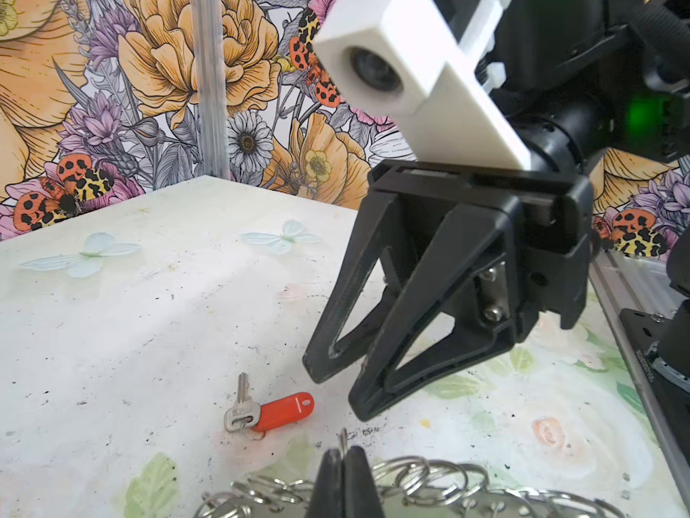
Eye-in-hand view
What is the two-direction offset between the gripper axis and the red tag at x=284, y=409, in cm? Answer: Left by 4.2cm and down by 12.0cm
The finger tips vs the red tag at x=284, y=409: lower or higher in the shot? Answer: Lower
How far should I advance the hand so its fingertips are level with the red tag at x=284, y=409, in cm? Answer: 13.2cm
